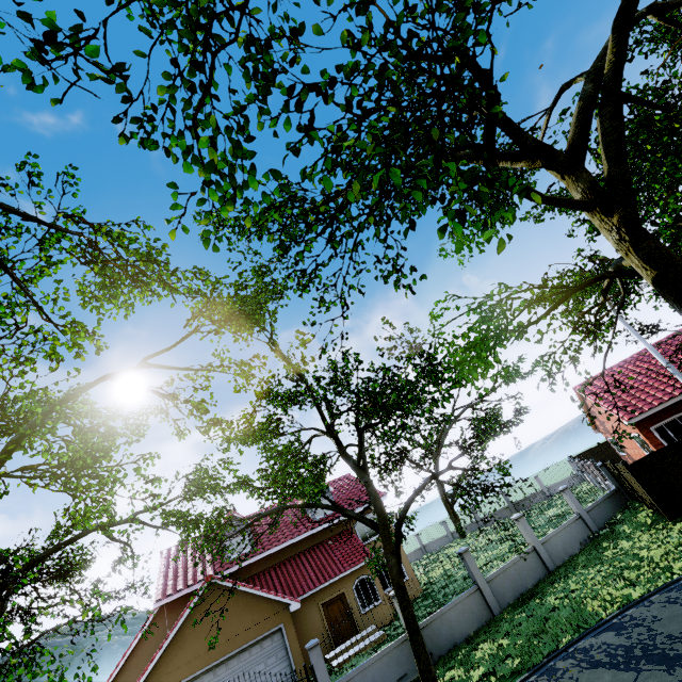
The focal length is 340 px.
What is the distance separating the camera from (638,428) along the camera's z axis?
1961cm

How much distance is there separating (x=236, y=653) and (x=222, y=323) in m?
14.4

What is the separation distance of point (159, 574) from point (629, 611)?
24.3m

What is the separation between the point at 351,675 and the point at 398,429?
8575mm

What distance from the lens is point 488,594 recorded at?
47.3ft

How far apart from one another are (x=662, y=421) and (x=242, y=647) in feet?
80.3

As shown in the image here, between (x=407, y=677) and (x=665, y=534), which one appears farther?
(x=665, y=534)

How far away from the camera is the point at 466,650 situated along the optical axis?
12.3m

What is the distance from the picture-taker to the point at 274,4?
13.0ft

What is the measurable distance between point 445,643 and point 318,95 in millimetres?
17712

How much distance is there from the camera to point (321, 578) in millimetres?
20188

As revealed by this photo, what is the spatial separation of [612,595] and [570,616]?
1.68 meters

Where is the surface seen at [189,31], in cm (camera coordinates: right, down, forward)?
(-133, -271, 298)

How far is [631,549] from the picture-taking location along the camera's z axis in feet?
45.3

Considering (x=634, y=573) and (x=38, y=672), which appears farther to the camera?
(x=634, y=573)

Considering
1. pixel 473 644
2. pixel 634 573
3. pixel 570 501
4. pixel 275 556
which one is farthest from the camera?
pixel 275 556

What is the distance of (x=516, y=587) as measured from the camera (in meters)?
14.9

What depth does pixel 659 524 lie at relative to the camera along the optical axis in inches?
581

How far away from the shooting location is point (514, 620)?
12.5 m

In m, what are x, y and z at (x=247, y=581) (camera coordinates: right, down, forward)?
(-5.73, 14.75, 20.94)

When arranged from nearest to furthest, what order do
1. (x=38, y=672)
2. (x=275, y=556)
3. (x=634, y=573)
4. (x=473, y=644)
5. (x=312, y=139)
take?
(x=312, y=139), (x=38, y=672), (x=634, y=573), (x=473, y=644), (x=275, y=556)

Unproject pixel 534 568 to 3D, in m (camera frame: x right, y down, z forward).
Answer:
(8.85, 10.41, 15.61)

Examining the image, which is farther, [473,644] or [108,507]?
[473,644]
